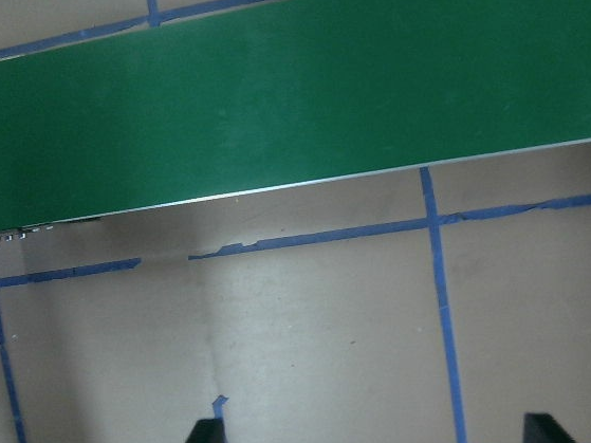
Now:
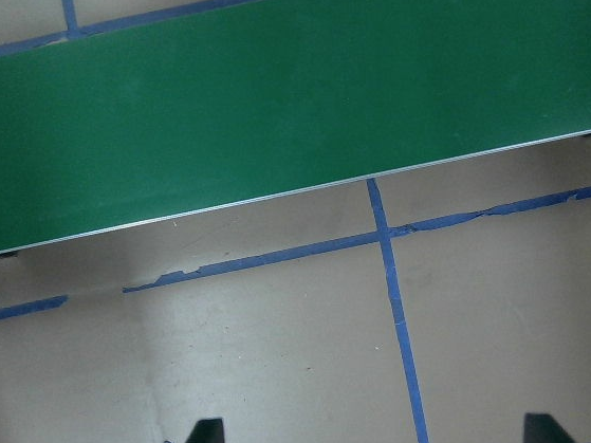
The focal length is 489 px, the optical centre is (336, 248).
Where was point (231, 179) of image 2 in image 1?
[289, 162]
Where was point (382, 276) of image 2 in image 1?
[429, 261]
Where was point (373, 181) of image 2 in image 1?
[426, 169]
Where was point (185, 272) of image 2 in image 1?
[244, 244]
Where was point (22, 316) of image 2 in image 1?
[102, 274]
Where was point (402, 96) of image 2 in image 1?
[459, 88]
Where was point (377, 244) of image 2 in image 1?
[426, 230]
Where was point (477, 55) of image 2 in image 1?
[539, 48]
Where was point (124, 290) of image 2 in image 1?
[189, 257]
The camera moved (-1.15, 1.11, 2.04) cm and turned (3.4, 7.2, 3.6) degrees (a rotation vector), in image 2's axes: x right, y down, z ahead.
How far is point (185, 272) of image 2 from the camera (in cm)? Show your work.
Same point in image 1: (244, 244)
Lens distortion: small
Corrected for the turn = (244, 244) rotated by (-3.4, -7.2, -3.6) degrees = (179, 281)
Parallax in y = 281 - 272 = 9 px, too small to triangulate
Depth by eye ~ 46.2 cm
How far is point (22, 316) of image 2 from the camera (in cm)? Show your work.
Same point in image 1: (102, 274)
Lens distortion: small
Corrected for the turn = (102, 274) rotated by (-3.4, -7.2, -3.6) degrees = (23, 324)
Parallax in y = 324 - 316 = 8 px, too small to triangulate
Depth by eye ~ 46.3 cm
